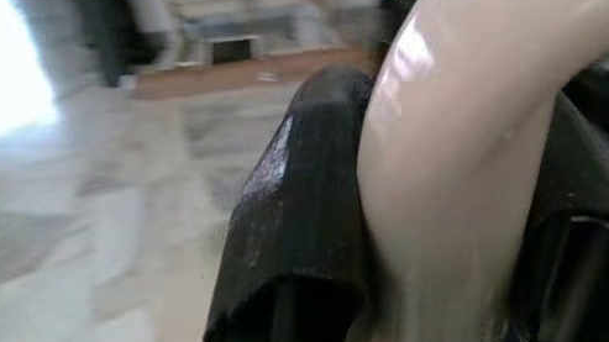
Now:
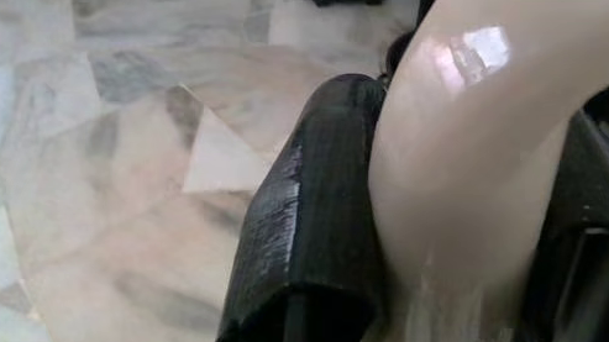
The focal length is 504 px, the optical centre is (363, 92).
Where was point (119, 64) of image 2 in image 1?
[226, 178]
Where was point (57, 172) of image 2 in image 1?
[185, 274]
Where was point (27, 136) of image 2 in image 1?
[158, 245]
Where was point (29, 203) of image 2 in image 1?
[163, 302]
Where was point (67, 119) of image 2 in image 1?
[189, 228]
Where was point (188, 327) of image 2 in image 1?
out of view
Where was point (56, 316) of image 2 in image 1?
out of view
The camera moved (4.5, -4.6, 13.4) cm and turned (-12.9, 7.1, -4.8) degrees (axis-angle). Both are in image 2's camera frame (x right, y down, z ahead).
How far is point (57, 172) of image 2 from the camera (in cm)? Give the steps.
Match in image 1: (185, 274)
Lens distortion: small
With the camera's turn undone = (185, 274) rotated by (12.9, -7.1, 4.8) degrees = (112, 142)
Parallax in x = 112 - 57 = 55 px
Pixels from centre = 112 - 363 = -251 px
Depth = (focal length * move right - pixels from centre * move ahead) / parallax = (504 * 4.5 - (-251) * 13.4) / 55 = (2268 - (-3363.4)) / 55 = 5631.4 / 55 = 102.4 cm
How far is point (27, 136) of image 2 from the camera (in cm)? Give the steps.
Match in image 1: (158, 245)
Lens distortion: small
With the camera's turn undone = (158, 245) rotated by (12.9, -7.1, 4.8) degrees = (83, 112)
Parallax in x = 83 - 27 = 56 px
Pixels from centre = 83 - 363 = -280 px
Depth = (focal length * move right - pixels from centre * move ahead) / parallax = (504 * 4.5 - (-280) * 13.4) / 56 = (2268 - (-3752)) / 56 = 6020 / 56 = 107.5 cm
